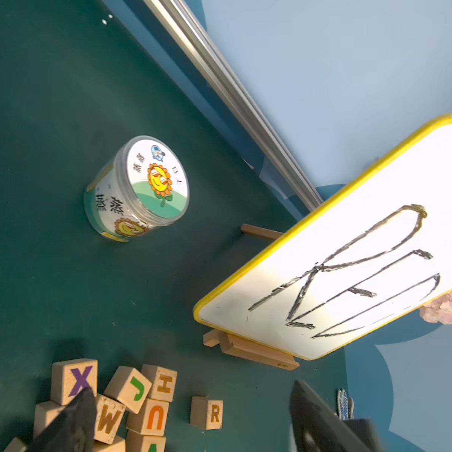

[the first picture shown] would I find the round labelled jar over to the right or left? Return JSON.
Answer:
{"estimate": "left"}
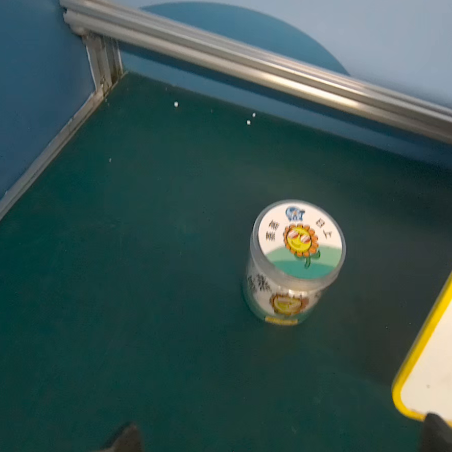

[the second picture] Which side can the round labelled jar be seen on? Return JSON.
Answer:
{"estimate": "right"}
